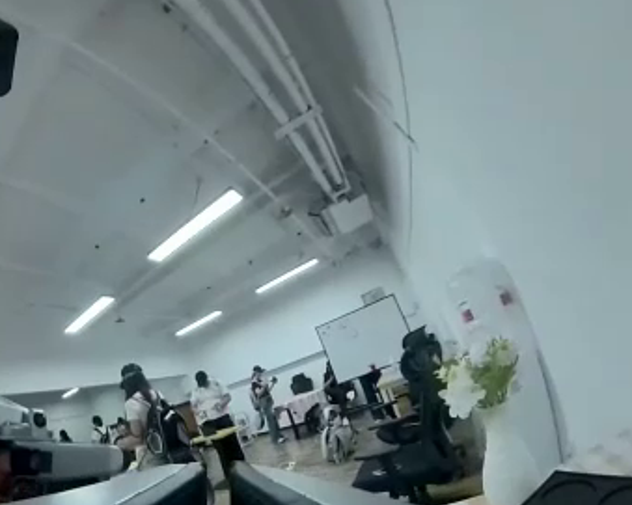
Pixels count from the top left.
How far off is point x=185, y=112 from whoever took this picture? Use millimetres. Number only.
2545
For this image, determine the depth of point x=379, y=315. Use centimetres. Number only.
399.9
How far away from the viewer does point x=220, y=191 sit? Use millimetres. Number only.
3572
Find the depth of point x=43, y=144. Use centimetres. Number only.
185.6
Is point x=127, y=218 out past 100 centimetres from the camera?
Yes.
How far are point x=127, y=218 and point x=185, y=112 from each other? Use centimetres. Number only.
157.1
